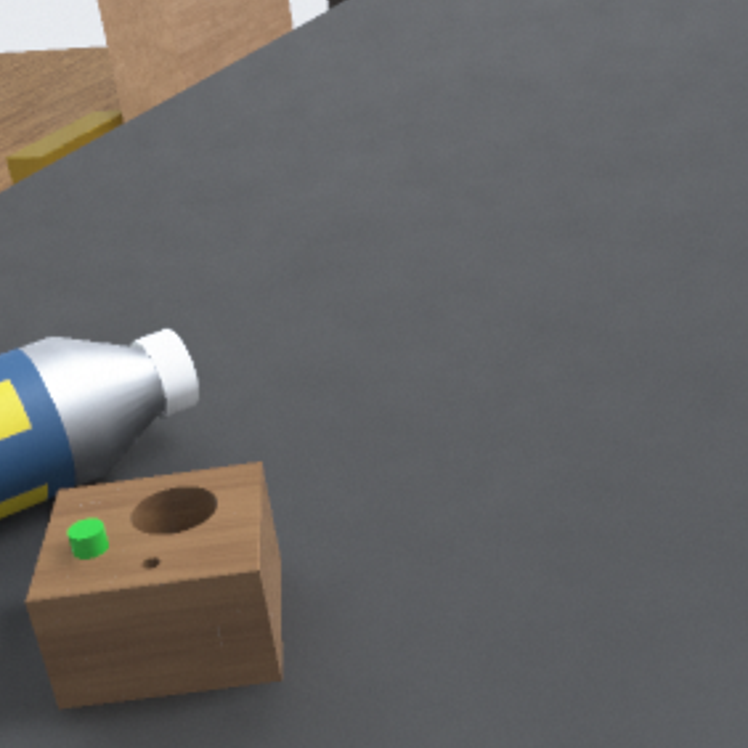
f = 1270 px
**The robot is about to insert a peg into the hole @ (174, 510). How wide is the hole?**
2.5 centimeters

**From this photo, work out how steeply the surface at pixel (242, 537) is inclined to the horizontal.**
0 deg

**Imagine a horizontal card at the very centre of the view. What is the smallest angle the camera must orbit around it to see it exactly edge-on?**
26 deg

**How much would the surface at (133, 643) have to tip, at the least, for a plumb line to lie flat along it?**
0 deg

